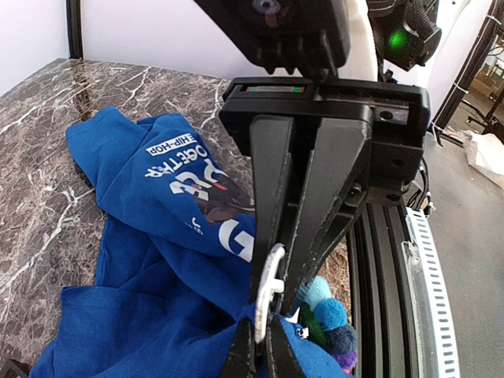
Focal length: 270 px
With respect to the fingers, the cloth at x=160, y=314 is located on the left.
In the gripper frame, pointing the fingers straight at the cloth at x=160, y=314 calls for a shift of 7.7 centimetres left and 9.4 centimetres down.
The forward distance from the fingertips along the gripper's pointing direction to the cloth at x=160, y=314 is 8.0 centimetres.
